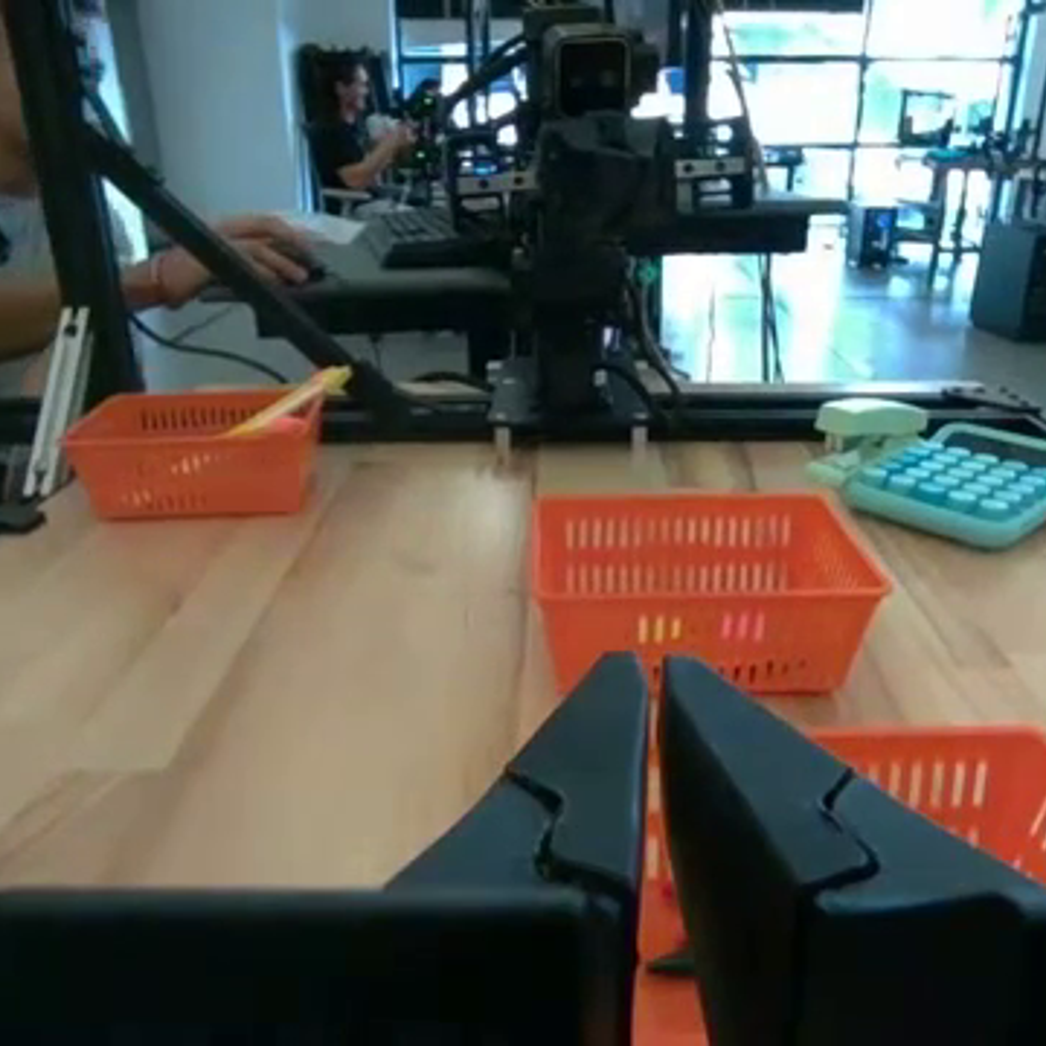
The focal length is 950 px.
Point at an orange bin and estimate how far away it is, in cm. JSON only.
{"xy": [167, 469], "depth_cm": 59.2}
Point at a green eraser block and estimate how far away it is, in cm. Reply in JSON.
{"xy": [852, 419], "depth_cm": 65.5}
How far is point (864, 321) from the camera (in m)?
4.363
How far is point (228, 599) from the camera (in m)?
0.502
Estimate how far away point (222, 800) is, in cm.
35.4
